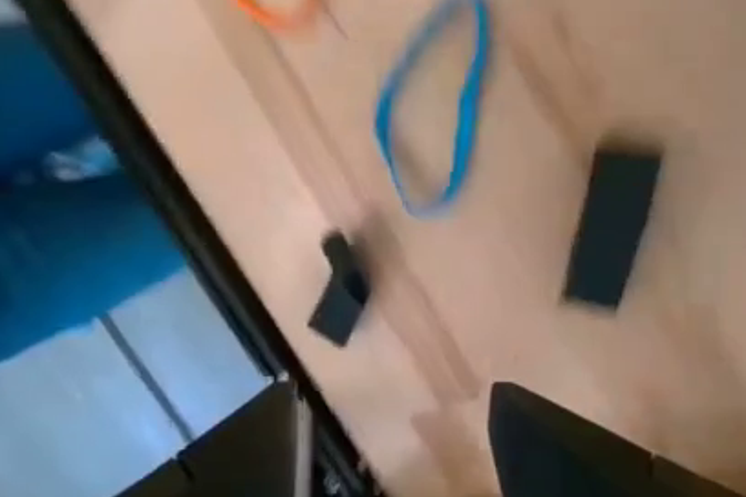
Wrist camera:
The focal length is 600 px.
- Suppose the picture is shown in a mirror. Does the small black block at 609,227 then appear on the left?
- Yes.
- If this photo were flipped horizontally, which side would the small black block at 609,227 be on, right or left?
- Left.
